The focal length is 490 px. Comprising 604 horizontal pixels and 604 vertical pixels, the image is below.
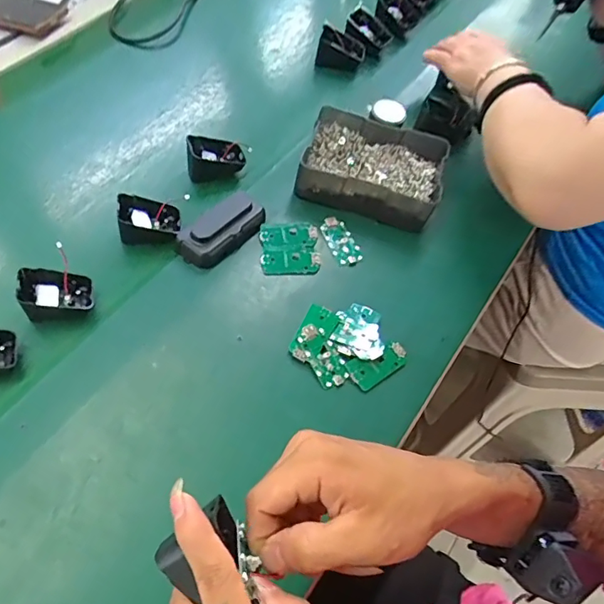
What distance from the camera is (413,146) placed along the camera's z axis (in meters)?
0.672

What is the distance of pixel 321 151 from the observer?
25.55 inches

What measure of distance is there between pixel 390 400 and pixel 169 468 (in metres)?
0.216

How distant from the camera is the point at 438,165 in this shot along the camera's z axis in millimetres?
652

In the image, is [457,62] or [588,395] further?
[588,395]

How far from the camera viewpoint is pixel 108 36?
791 mm

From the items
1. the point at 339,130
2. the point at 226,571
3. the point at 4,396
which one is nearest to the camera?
the point at 226,571

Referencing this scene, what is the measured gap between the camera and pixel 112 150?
0.636m

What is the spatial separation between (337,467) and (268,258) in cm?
33.7

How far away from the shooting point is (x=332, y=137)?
0.660 meters

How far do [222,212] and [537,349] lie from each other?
1.767ft

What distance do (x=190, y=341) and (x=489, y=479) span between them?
0.292 meters

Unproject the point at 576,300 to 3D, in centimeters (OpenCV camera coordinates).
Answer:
(37.3, 0.8, 75.2)

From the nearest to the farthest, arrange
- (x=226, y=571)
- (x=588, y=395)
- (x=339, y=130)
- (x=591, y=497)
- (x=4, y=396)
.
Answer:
(x=226, y=571) → (x=591, y=497) → (x=4, y=396) → (x=339, y=130) → (x=588, y=395)

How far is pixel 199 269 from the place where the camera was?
1.719ft

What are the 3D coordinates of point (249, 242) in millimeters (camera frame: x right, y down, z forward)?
(-62, -61, 555)

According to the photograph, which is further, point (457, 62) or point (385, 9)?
point (385, 9)

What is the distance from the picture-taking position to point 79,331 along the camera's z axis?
0.465m

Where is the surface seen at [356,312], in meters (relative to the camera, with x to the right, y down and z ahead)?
(0.052, 0.016, 0.523)

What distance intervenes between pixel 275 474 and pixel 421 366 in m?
0.286

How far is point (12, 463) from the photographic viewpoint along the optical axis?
14.48 inches

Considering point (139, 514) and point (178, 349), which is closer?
point (139, 514)

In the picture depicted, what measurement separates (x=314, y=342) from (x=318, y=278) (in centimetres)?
8.7
